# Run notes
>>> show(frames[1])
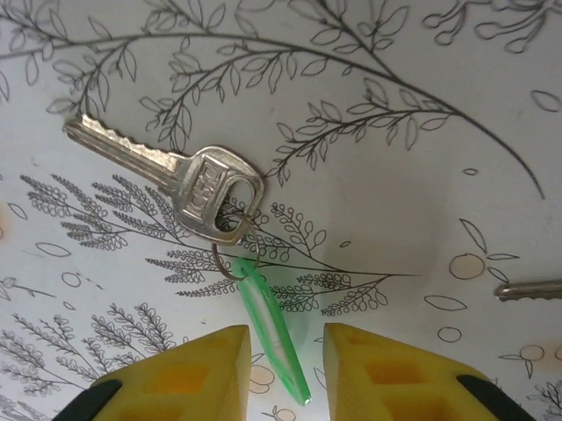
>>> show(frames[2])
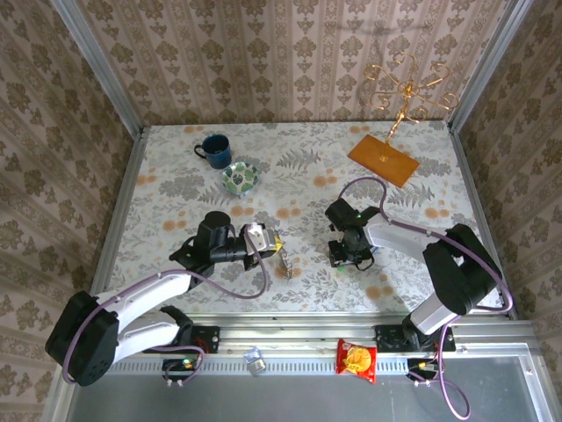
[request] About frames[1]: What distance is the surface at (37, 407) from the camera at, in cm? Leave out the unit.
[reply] 14.1
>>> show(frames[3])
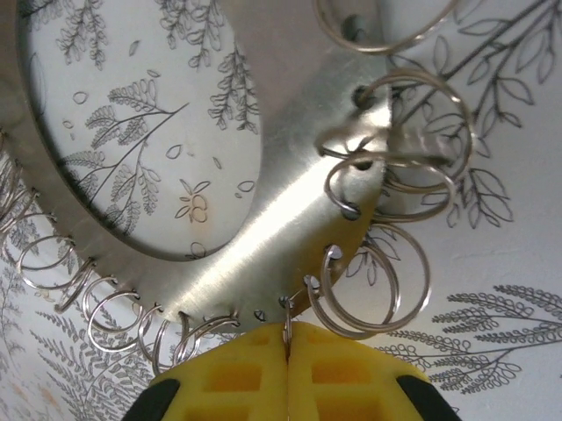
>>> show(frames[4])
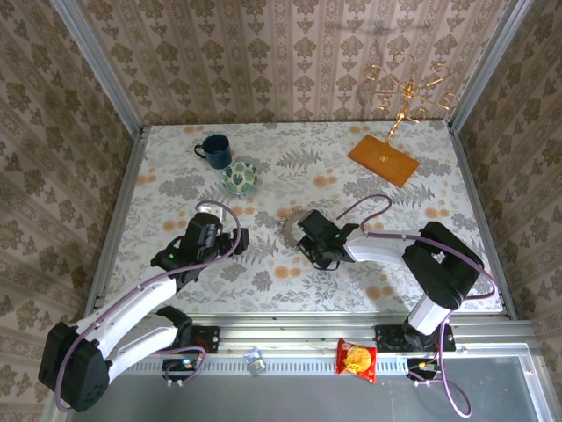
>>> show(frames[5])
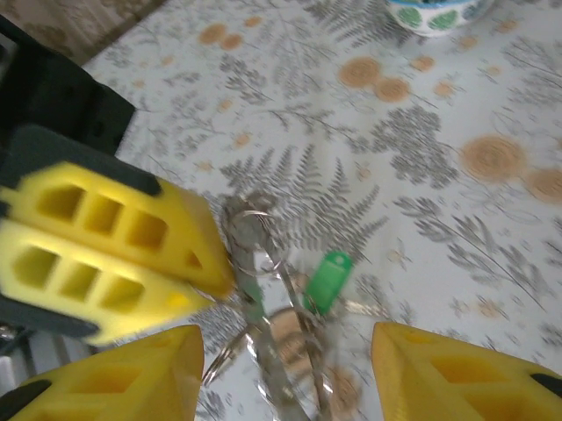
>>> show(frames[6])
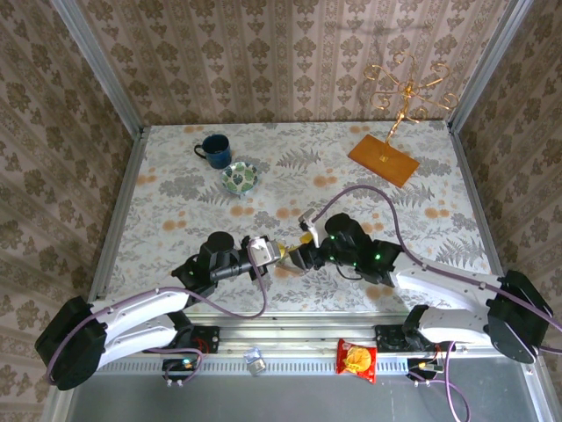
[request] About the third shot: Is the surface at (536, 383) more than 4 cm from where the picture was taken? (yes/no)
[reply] Yes.
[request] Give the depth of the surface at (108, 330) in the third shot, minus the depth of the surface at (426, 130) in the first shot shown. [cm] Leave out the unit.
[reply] 7.5
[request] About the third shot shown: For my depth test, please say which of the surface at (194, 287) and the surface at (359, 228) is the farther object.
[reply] surface at (194, 287)
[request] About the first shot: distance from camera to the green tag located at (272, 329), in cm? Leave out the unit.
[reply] 10.1
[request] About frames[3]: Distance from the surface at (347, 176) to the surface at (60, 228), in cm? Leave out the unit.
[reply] 12.0
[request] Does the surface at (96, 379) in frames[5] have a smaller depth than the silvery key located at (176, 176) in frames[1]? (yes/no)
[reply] Yes.
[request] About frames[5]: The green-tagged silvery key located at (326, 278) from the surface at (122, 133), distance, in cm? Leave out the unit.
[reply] 16.1
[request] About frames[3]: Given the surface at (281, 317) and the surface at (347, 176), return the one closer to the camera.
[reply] surface at (347, 176)
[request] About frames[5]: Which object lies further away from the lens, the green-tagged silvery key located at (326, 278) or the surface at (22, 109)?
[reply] green-tagged silvery key located at (326, 278)
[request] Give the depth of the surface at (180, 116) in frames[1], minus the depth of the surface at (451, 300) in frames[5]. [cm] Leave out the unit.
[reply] -13.2
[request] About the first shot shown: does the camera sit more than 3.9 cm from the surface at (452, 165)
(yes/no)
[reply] Yes.
